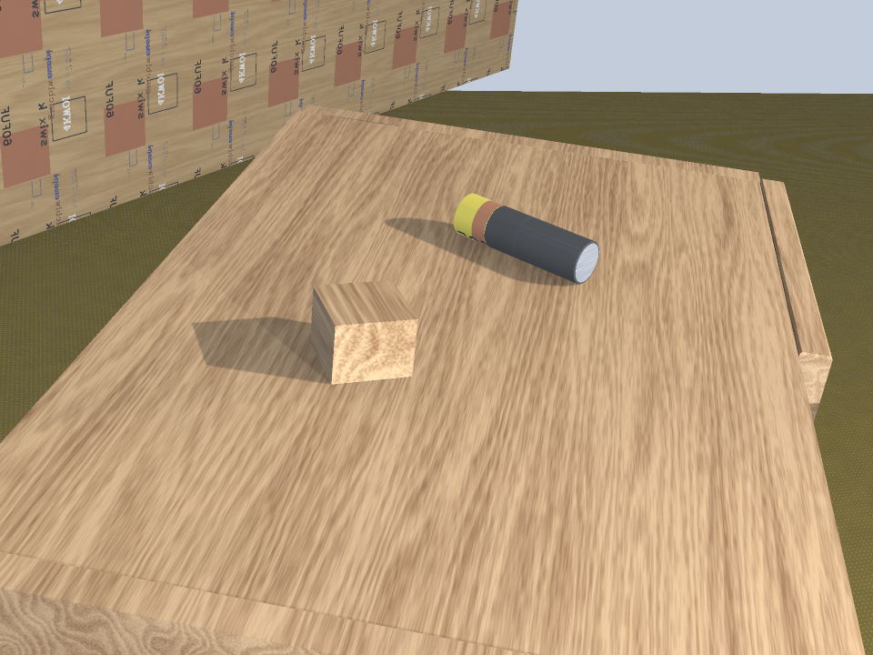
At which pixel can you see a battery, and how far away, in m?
(526, 238), 0.539 m

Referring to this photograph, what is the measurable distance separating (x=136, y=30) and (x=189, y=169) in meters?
0.563

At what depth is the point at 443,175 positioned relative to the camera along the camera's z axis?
2.102 ft

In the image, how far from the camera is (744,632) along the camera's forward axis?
34.3 centimetres

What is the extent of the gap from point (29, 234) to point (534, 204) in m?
3.194

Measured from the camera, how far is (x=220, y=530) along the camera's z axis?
1.180 ft

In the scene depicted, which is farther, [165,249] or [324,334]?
[165,249]

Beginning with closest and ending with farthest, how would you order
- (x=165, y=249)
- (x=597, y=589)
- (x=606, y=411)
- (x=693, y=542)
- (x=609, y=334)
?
(x=597, y=589), (x=693, y=542), (x=606, y=411), (x=609, y=334), (x=165, y=249)

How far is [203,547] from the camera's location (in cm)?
35.2

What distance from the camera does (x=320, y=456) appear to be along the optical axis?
1.310 feet

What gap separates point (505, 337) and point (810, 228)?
13.054ft

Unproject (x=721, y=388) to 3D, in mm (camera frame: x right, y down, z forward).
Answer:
(114, 24, 467)

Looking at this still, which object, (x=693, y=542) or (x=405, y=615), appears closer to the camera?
(x=405, y=615)

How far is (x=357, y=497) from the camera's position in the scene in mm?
381

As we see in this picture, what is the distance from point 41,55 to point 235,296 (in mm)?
3128

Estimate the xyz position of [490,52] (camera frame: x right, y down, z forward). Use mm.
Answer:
(252, -1279, 5439)

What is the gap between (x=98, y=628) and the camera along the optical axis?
0.329m

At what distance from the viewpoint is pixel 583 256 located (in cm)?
52.8
